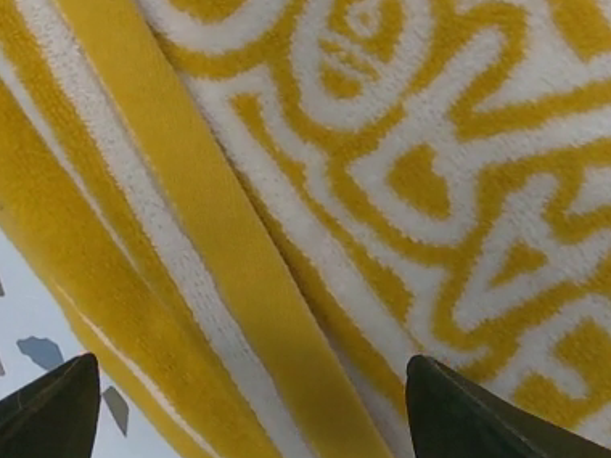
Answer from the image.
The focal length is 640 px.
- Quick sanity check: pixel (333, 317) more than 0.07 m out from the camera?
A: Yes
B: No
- A: Yes
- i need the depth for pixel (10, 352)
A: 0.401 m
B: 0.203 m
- B: 0.203 m
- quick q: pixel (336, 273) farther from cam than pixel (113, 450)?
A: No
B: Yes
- A: No
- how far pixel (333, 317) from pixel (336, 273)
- 0.012 m.
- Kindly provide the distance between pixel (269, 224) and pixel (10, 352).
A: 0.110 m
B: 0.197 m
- A: 0.110 m
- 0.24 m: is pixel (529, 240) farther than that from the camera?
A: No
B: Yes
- A: No
